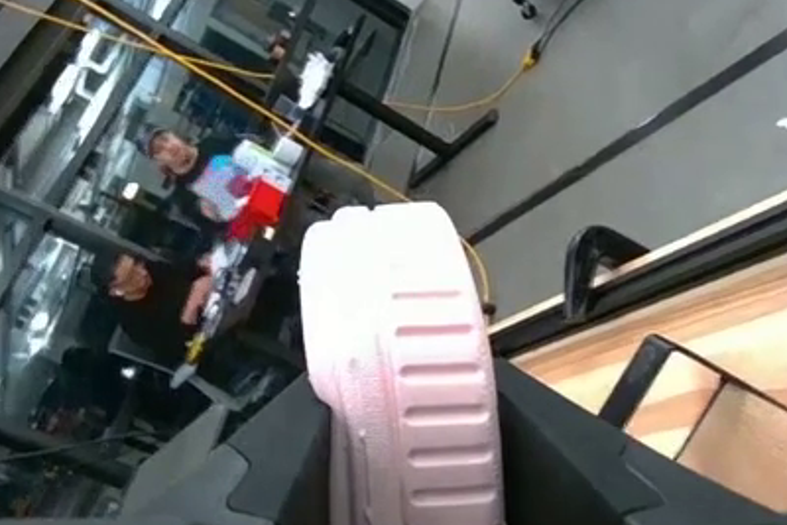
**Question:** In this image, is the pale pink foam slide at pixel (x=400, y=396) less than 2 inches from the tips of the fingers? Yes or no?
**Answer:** Yes

